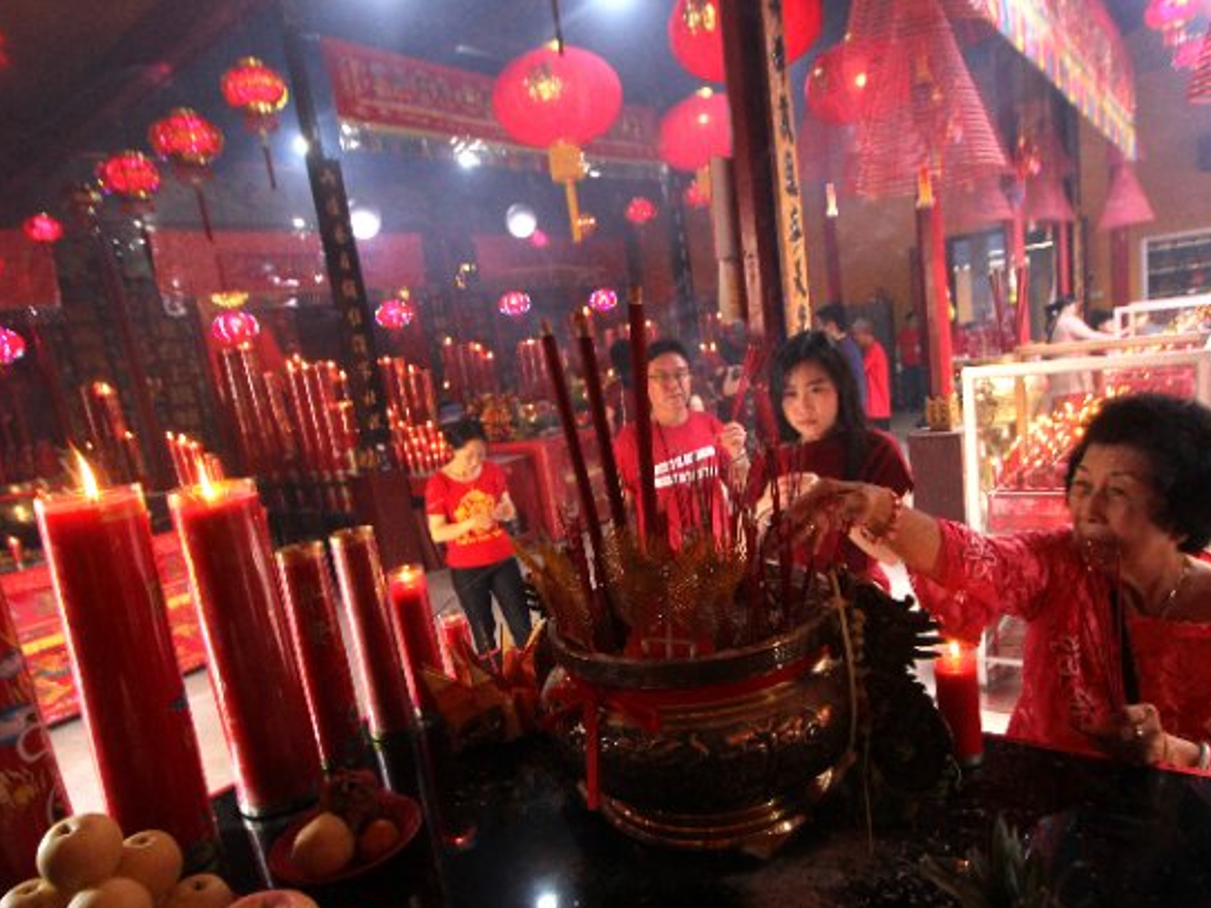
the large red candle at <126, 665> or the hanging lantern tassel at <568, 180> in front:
the large red candle
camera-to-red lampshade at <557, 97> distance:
3.05 m
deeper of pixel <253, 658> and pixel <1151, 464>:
pixel <1151, 464>
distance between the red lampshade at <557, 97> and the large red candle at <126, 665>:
2.56 m
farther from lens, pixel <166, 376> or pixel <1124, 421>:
pixel <166, 376>
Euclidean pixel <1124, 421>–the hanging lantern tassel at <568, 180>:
2.50 m
